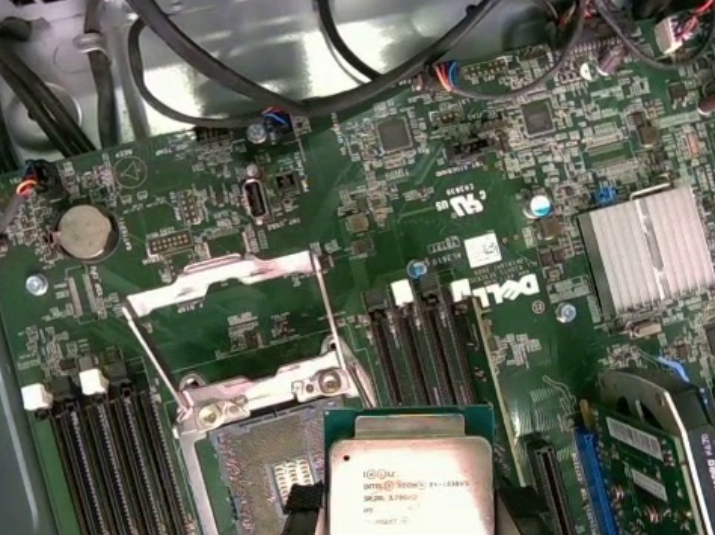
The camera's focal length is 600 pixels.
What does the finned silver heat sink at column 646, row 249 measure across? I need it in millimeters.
44
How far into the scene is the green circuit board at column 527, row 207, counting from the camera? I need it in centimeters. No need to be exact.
24
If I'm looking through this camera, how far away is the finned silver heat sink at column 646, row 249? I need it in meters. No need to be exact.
0.23
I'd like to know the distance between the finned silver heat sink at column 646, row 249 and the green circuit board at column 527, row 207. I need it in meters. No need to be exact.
0.05
